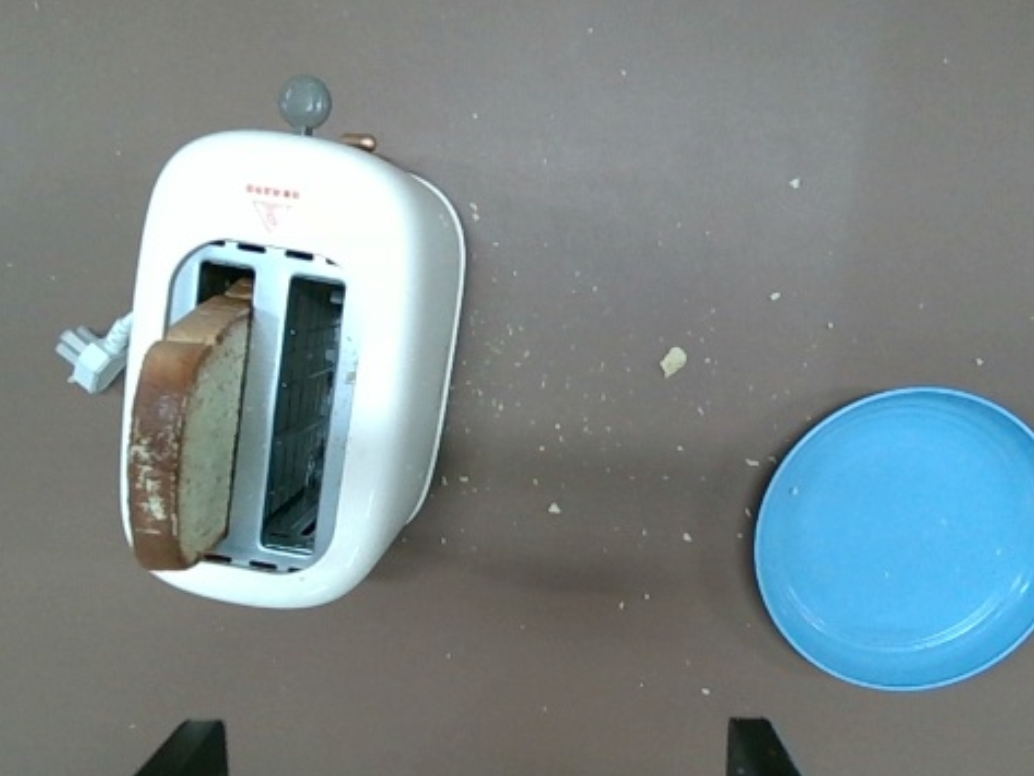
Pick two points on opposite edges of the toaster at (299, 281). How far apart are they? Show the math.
Physical size ≈ 23.8 cm
Edge pixels: (251, 605), (327, 95)
Apparent size = √((327 − 251)² + (605 − 95)²) = 516 px
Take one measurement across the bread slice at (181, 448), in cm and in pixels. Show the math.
Physical size ≈ 10.9 cm
Edge pixels: (169, 569), (197, 306)
Apparent size = √((197 − 169)² + (569 − 306)²) = 264 px
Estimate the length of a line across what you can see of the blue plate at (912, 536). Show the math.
Physical size ≈ 19.6 cm
Edge pixels: (913, 390), (913, 689)
Apparent size = 689 − 390 = 299 px
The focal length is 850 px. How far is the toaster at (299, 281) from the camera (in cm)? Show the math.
Depth = focal length × physical size / apparent size = 850 × 23.8 / 516 = 39.2 cm
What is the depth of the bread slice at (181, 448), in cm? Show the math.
Depth = focal length × physical size / apparent size = 850 × 10.9 / 264 = 35.1 cm
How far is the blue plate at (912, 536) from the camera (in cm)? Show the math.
Depth = focal length × physical size / apparent size = 850 × 19.6 / 299 = 55.7 cm
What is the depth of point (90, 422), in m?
0.552
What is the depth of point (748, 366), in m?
0.535
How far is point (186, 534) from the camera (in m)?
0.339
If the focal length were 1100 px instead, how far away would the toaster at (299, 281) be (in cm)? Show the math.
Depth = focal length × physical size / apparent size = 1100 × 23.8 / 516 = 50.7 cm
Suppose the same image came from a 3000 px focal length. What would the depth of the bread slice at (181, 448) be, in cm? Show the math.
Depth = focal length × physical size / apparent size = 3000 × 10.9 / 264 = 123.9 cm
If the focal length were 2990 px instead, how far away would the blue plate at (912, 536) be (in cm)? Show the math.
Depth = focal length × physical size / apparent size = 2990 × 19.6 / 299 = 196.0 cm
